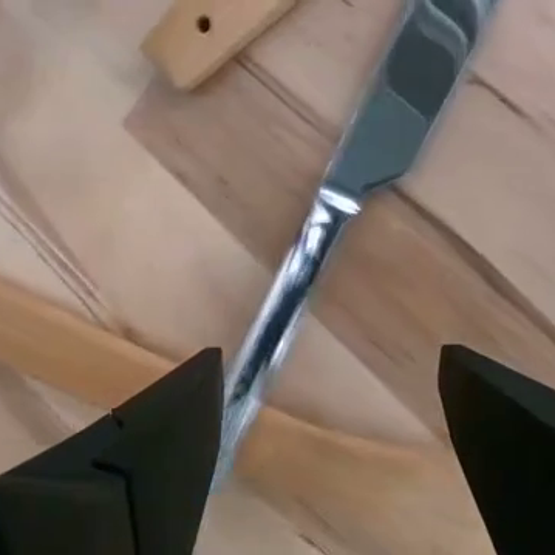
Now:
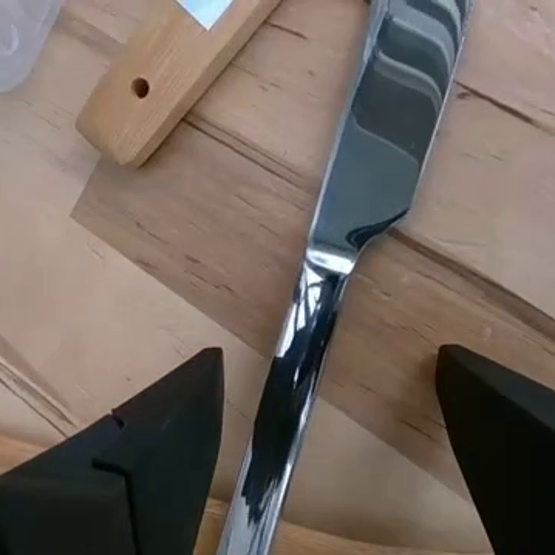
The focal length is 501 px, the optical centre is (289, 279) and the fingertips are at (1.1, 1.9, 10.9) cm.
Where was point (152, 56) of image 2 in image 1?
out of view
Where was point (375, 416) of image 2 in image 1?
[347, 331]
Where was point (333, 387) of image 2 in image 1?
[319, 304]
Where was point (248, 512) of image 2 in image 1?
[235, 389]
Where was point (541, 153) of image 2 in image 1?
[525, 143]
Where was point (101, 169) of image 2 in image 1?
[155, 87]
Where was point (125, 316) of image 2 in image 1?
[156, 217]
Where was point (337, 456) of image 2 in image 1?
[313, 359]
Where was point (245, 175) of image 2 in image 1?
[278, 116]
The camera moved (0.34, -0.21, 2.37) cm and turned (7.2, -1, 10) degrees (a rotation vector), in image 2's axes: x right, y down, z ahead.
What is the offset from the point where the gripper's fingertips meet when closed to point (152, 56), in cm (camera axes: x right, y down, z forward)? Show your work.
Match in image 1: out of view, so can't triangulate
Estimated depth ≈ 11.0 cm
Right of the camera = (x - centre x) · depth / focal length = (152 - 289) · 11.0 / 501 = -3.0 cm
Down from the camera = (y - centre y) · depth / focal length = (56 - 279) · 11.0 / 501 = -4.9 cm
From the fingertips = (right, down, depth) - fingertips = (-3.0, -4.9, 11.0) - (1.1, 1.9, 10.9) = (-4.1, -6.8, 0.1) cm
Between the fingers? no
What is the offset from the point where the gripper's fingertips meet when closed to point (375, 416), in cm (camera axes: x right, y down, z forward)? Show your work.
Match in image 1: (347, 331)
Lens distortion: small
Without the rotation = (347, 331) rotated by (-7.2, 1, -10) degrees = (371, 384)
Disparity in y = 384 - 416 = -32 px
Pixels from centre = 384 - 279 = 105 px
Depth = (focal length · move down - pixels from centre · move ahead) / disparity = (501 · (-0.21) - 105 · 2.37) / (-32) = (-105.21 - 248.85) / (-32) = -354.06 / (-32) = 11.1 cm
Right of the camera = (x - centre x) · depth / focal length = (375 - 289) · 11.1 / 501 = 1.9 cm
Down from the camera = (y - centre y) · depth / focal length = (416 - 279) · 11.1 / 501 = 3.0 cm
From the fingertips = (right, down, depth) - fingertips = (1.9, 3.0, 11.1) - (1.1, 1.9, 10.9) = (0.8, 1.1, 0.2) cm
Between the fingers? maybe
